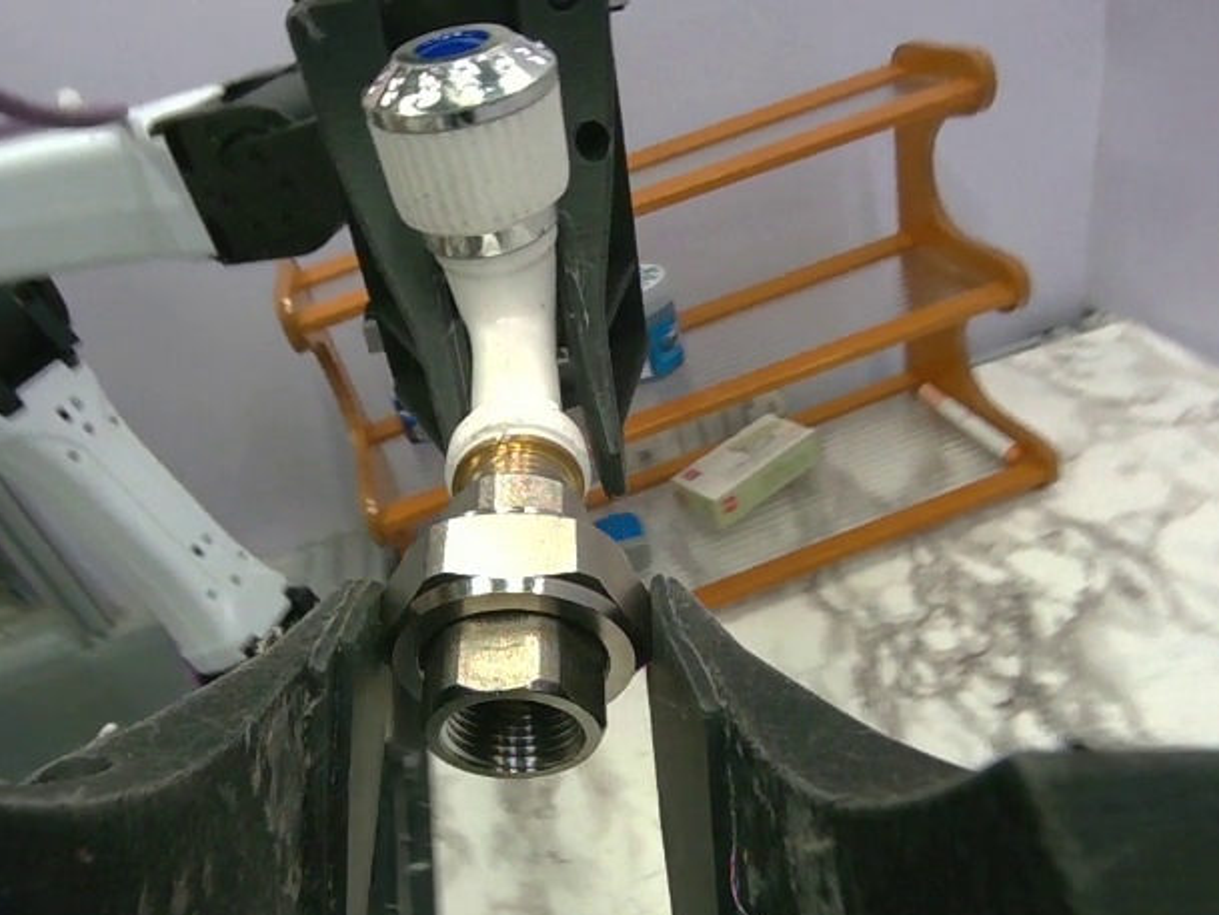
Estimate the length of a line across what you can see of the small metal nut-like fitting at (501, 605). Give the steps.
Real size ≈ 3.8 cm
Edge pixels: (409, 552), (629, 679)
Size in the image = √((629 − 409)² + (679 − 552)²) = 254 px
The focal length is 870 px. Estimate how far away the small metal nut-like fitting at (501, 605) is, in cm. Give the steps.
Depth = focal length × real size / size in the image = 870 × 3.8 / 254 = 13.0 cm
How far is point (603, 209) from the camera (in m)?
0.196
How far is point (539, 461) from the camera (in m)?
0.150
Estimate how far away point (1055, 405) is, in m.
0.742
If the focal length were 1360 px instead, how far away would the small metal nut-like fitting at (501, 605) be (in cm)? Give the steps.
Depth = focal length × real size / size in the image = 1360 × 3.8 / 254 = 20.3 cm
